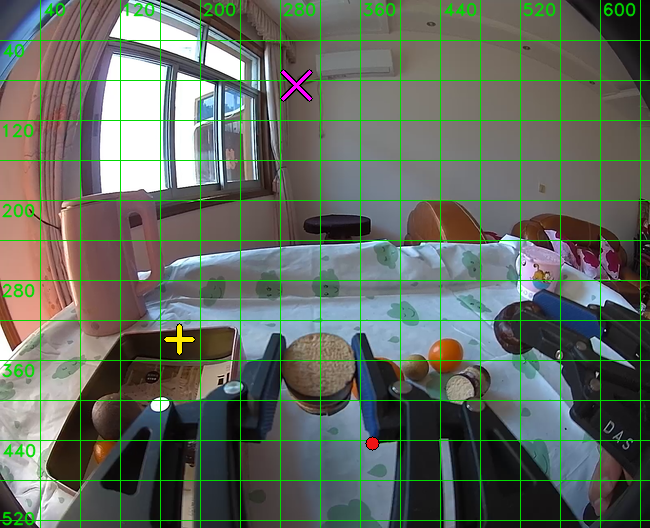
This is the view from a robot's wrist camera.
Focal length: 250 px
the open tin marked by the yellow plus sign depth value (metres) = 0.24
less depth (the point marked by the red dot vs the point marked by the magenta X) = point marked by the red dot
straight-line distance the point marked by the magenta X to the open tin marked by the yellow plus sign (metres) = 2.88
